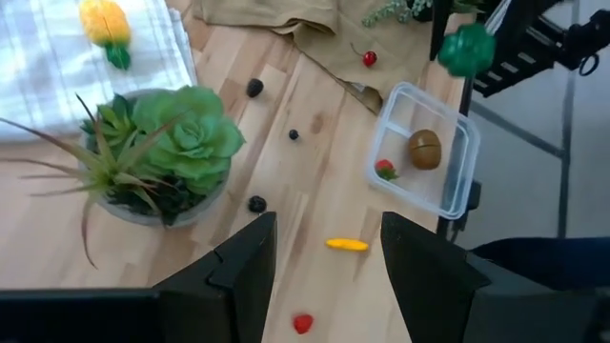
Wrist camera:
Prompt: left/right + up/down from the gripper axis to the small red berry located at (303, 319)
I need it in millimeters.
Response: 15 mm left, then 266 mm down.

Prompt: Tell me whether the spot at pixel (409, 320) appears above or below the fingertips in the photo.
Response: Below.

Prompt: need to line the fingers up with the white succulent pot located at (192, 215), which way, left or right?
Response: Left.

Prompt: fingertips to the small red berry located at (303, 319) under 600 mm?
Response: Yep.

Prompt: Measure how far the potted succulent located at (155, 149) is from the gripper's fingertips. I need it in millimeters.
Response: About 199 mm.

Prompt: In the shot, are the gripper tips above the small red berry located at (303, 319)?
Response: Yep.

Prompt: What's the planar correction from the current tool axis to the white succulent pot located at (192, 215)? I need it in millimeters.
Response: 118 mm left, then 79 mm down.

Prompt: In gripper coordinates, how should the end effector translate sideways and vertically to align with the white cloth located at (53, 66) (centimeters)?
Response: 31.1 cm left, then 5.2 cm up.

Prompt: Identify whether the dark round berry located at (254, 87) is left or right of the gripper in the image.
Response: Left.

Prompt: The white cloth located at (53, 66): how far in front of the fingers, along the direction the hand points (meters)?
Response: About 0.286 m.

